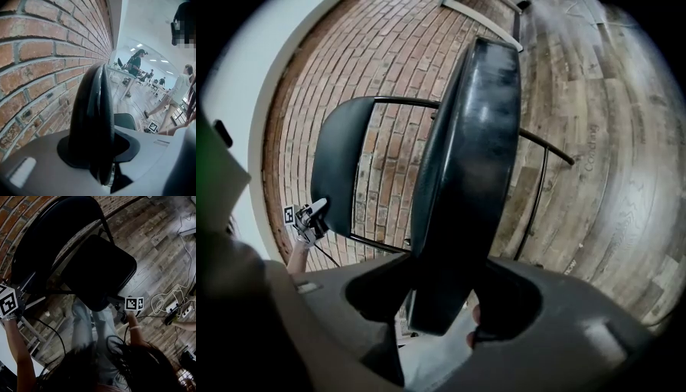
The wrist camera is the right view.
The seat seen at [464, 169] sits 65 mm from the camera.
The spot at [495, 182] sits 65 mm from the camera.
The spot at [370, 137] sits 442 mm from the camera.
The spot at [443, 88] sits 469 mm from the camera.
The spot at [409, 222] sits 645 mm from the camera.
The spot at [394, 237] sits 639 mm from the camera.
